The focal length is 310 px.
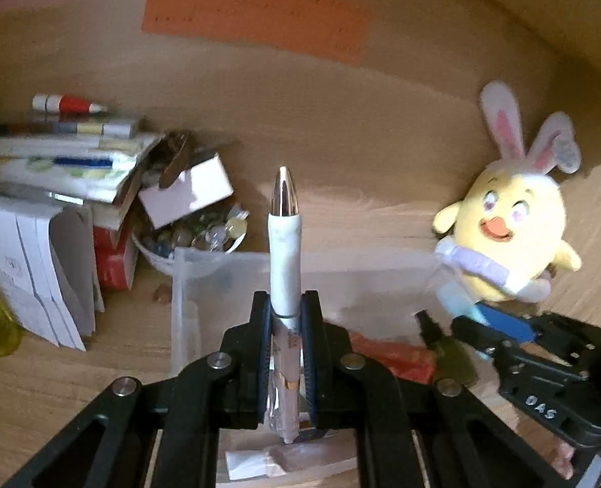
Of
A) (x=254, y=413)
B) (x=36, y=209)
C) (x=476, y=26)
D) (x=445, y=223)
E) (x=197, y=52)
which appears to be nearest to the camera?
(x=254, y=413)

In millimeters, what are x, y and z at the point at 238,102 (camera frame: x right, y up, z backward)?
(-58, 132, -266)

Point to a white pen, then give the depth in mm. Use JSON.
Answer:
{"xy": [284, 250], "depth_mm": 102}

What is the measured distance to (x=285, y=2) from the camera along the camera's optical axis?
0.211m

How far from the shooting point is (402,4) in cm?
22.7

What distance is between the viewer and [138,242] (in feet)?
0.781

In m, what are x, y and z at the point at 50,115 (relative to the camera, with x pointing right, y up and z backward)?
(-0.233, 0.116, -0.201)

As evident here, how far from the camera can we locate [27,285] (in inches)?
5.78

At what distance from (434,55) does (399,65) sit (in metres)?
0.048

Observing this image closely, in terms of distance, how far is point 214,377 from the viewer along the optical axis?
7.0 cm

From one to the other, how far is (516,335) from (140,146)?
0.309 meters

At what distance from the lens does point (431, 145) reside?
0.348 meters

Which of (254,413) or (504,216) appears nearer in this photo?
(254,413)

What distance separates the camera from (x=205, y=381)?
0.068 meters

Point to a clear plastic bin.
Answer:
(187, 301)

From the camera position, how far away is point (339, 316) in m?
0.302

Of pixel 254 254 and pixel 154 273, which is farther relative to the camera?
pixel 154 273

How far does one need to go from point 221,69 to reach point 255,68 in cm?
3.2

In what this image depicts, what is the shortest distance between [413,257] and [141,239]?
24.8cm
